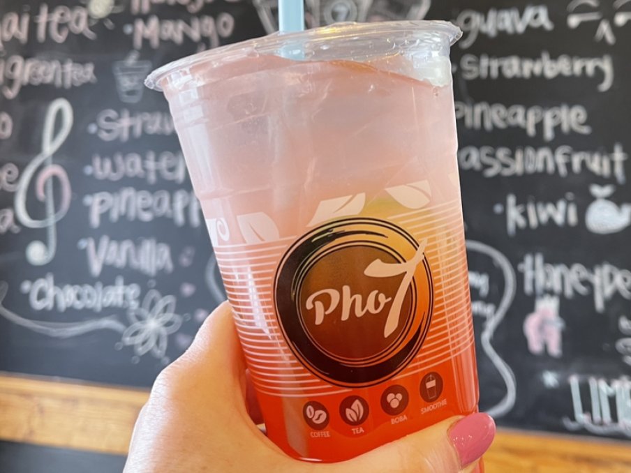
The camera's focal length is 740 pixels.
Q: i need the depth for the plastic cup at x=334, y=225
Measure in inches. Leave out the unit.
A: 9.0
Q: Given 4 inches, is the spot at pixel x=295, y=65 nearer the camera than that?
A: nope
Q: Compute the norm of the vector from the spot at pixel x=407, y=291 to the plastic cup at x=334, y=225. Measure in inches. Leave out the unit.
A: 1.2
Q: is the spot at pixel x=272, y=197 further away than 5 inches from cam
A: yep
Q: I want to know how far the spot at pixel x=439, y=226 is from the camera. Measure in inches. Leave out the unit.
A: 9.6
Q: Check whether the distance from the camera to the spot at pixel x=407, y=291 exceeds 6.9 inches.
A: yep
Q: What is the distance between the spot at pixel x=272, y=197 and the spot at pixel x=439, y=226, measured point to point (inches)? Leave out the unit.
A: 2.2
